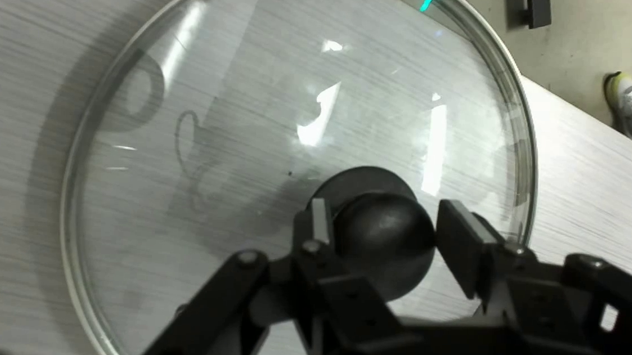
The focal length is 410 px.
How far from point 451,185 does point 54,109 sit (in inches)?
7.79

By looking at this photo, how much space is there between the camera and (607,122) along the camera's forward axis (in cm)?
155.7

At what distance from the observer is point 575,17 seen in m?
1.430

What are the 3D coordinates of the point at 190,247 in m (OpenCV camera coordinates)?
(-0.059, 0.033, 0.191)

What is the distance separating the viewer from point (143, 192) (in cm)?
18.0

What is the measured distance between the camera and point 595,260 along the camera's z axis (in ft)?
0.397

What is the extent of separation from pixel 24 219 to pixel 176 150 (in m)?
0.066

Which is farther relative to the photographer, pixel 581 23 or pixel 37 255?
pixel 581 23

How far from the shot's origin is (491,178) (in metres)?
0.242

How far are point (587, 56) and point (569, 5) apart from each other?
197mm

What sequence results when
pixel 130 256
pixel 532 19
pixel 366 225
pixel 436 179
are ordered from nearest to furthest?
pixel 366 225 < pixel 130 256 < pixel 436 179 < pixel 532 19

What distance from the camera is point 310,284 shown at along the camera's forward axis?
107 mm

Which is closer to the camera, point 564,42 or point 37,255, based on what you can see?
point 37,255

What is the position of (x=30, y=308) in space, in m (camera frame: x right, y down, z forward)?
(-0.121, 0.056, 0.172)

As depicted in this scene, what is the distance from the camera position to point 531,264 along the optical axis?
0.397 ft

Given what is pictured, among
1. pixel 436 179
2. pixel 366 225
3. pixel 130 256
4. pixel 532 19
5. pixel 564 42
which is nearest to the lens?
pixel 366 225

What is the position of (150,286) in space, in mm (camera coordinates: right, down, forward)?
(-76, 50, 187)

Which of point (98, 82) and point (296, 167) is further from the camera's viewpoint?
point (296, 167)

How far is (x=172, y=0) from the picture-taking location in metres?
0.170

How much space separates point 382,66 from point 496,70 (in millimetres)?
69

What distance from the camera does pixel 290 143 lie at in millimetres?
201

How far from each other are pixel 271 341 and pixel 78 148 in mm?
132

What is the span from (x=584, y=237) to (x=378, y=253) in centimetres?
19.7
